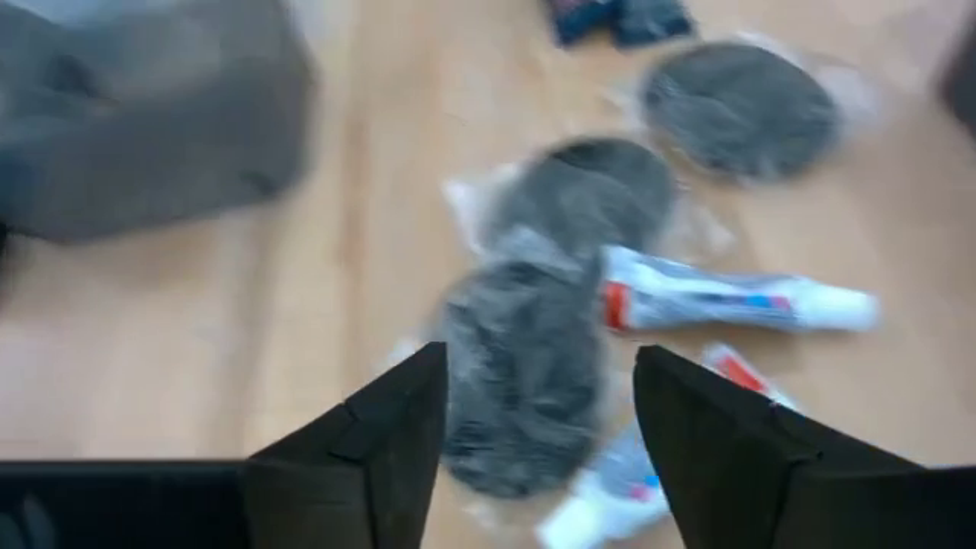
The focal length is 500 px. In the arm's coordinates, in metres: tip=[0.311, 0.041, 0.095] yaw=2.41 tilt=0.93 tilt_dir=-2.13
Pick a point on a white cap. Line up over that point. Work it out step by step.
White cap: pixel (568, 519)
Where the gripper would land: (571, 449)
Gap right in the picture ≈ -0.003 m
Gap up in the picture ≈ -0.023 m
Picture right, in the arm's axes = (cos(yaw), sin(yaw)) = (cos(2.41), sin(2.41)) = (-0.744, 0.668)
Picture up, in the arm's axes = (-sin(yaw), cos(yaw)) = (-0.668, -0.744)
Move = gap right * picture right + gap up * picture up = -0.003 * (-0.744, 0.668) + (-0.023) * (-0.668, -0.744) = (0.018, 0.015) m
Target = tip + move = (0.311, 0.041) + (0.018, 0.015) = (0.329, 0.056) m
Length of the move = sqrt(0.018^2 + 0.015^2) = 0.023 m
Lined up to begin with (within 0.02 m)? 0.023 >= 0.02, so no
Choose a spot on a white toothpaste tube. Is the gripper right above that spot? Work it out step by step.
White toothpaste tube: pixel (662, 295)
Where the gripper would land: (571, 449)
Gap right in the picture ≈ 0.040 m
Gap up in the picture ≈ 0.054 m
Picture right, in the arm's axes = (cos(yaw), sin(yaw)) = (cos(2.41), sin(2.41)) = (-0.744, 0.668)
Picture up, in the arm's axes = (-sin(yaw), cos(yaw)) = (-0.668, -0.744)
Move = gap right * picture right + gap up * picture up = 0.040 * (-0.744, 0.668) + 0.054 * (-0.668, -0.744) = (-0.066, -0.013) m
Target = tip + move = (0.311, 0.041) + (-0.066, -0.013) = (0.245, 0.028) m
Length of the move = sqrt((-0.066)^2 + (-0.013)^2) = 0.067 m
Lined up (within 0.02 m)? 0.067 >= 0.02, so no
